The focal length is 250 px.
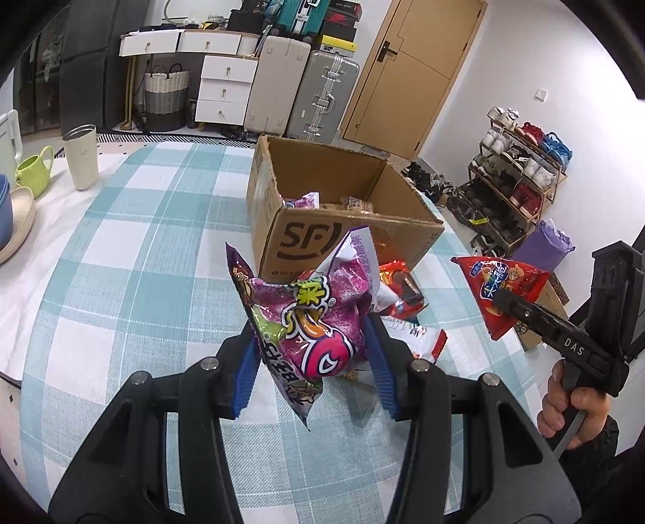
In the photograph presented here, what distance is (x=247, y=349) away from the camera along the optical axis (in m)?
0.086

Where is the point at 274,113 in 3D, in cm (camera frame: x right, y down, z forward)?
(-36.0, -121.1, 188.6)

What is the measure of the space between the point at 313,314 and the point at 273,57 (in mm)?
2129

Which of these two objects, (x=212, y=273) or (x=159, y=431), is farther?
(x=212, y=273)

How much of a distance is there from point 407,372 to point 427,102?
3.316 m

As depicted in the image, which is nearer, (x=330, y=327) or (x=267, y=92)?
(x=330, y=327)

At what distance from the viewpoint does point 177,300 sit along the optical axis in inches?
10.68

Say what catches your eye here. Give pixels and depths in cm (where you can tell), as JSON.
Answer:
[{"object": "brown open-topped carton", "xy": [342, 225]}, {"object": "table", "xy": [121, 257], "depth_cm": 27.7}, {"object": "crinkled purple bag", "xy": [310, 326], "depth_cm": 10.7}]

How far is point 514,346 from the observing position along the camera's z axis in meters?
0.386

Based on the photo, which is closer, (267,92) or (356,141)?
(267,92)

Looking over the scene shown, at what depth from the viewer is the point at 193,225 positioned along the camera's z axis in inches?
14.44

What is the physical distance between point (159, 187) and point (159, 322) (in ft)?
0.953

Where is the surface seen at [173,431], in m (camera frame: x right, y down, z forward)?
(-0.141, 0.176, 0.166)

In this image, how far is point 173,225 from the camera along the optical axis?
0.351 m

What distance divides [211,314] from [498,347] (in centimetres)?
50.7

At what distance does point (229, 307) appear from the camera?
29.2cm

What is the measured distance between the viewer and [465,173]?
2.330m

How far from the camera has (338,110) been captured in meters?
1.923
